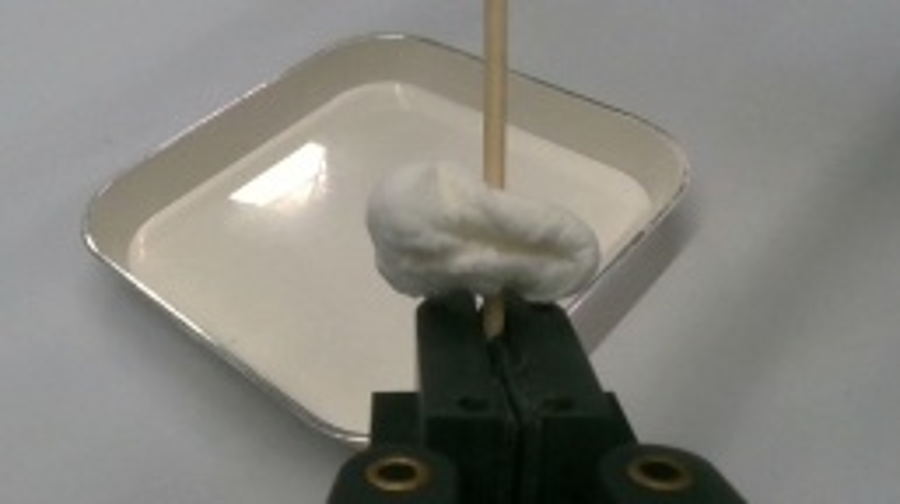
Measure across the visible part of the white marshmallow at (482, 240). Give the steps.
Real size ≈ 1.4 cm
Opposite edges: (481, 290), (484, 185)
Size in pixels = √((484 - 481)² + (290 - 185)²) = 105 px
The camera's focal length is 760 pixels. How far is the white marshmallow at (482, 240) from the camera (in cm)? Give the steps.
Depth = focal length × real size / size in pixels = 760 × 1.4 / 105 = 10.1 cm
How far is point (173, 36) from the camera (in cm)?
35.0
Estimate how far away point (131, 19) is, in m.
0.366
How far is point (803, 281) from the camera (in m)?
0.222
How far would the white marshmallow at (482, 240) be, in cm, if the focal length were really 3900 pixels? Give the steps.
Depth = focal length × real size / size in pixels = 3900 × 1.4 / 105 = 52.0 cm
